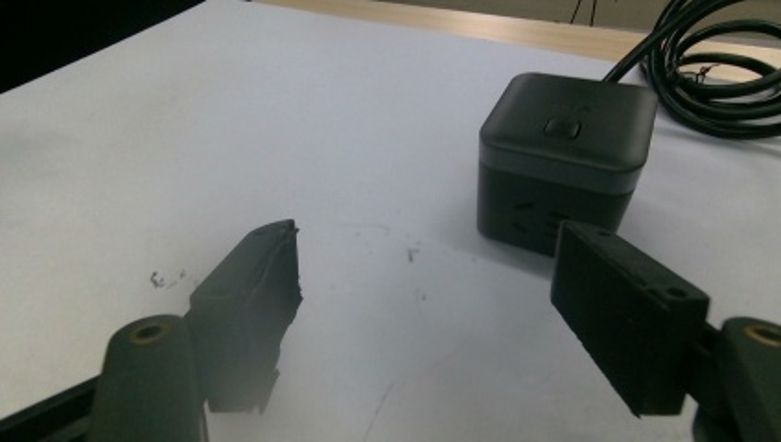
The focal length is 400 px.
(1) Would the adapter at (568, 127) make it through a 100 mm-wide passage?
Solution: Yep
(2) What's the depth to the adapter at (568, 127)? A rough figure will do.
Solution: 152 mm or so.
